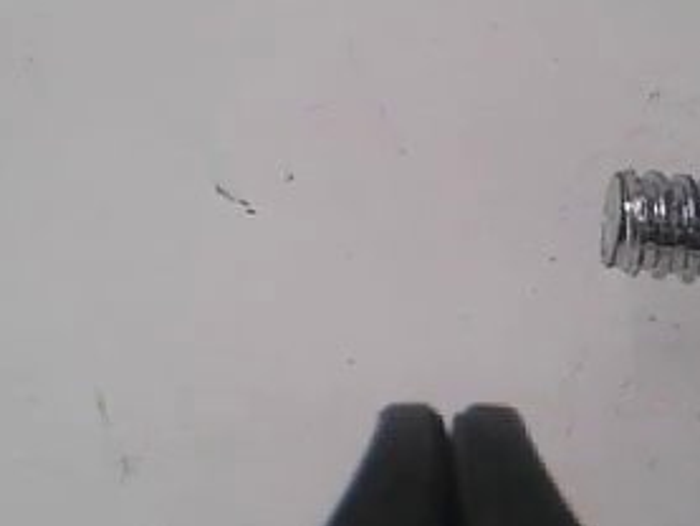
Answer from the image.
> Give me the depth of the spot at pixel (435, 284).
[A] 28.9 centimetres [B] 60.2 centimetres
A
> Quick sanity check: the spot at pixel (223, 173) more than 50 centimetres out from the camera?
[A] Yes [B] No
B
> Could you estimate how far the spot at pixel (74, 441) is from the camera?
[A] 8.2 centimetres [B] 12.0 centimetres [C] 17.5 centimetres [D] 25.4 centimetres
D
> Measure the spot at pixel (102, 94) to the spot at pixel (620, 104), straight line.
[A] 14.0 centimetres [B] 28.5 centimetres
A
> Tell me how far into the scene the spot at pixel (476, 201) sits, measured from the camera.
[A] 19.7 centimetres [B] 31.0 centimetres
B
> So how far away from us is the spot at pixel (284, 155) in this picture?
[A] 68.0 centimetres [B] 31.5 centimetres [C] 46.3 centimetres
B
